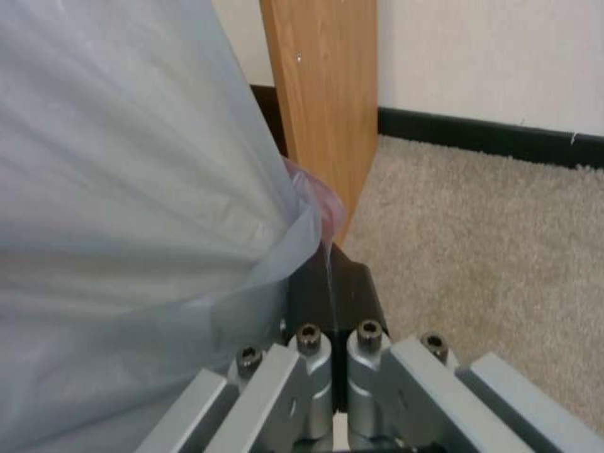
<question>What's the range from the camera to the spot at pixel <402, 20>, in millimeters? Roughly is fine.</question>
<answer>approx. 589 millimeters</answer>
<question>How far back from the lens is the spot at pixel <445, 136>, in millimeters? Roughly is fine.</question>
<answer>approx. 678 millimeters</answer>
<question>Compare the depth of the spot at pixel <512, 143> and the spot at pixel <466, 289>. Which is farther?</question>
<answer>the spot at pixel <512, 143></answer>
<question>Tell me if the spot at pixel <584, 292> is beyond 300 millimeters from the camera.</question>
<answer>yep</answer>
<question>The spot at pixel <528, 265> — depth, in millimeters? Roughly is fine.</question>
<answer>approx. 501 millimeters</answer>
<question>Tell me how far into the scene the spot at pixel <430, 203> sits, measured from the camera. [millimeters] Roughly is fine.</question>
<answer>approx. 600 millimeters</answer>
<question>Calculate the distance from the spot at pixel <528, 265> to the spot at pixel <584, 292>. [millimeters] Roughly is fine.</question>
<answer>approx. 74 millimeters</answer>
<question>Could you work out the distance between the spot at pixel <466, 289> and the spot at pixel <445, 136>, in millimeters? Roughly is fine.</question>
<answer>approx. 297 millimeters</answer>
